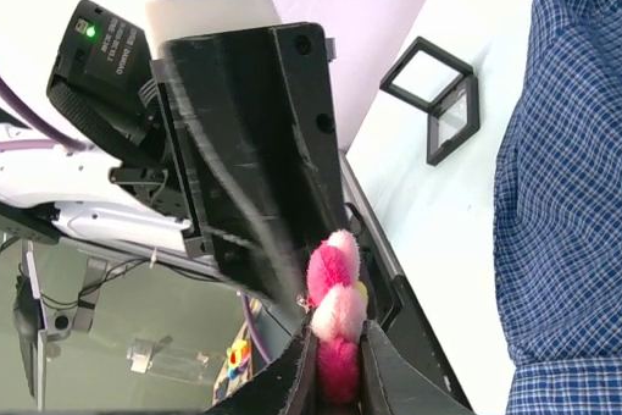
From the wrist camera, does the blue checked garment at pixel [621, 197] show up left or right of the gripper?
Right, as far as I can tell.
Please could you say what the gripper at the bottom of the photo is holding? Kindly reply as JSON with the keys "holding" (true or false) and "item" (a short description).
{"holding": true, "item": "fuzzy pink and pale pink object"}
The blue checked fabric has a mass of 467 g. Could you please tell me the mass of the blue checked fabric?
467 g
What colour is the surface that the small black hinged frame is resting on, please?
White
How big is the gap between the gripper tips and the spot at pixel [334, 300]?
29 mm from the fingertips.
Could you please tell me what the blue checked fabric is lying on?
A white surface
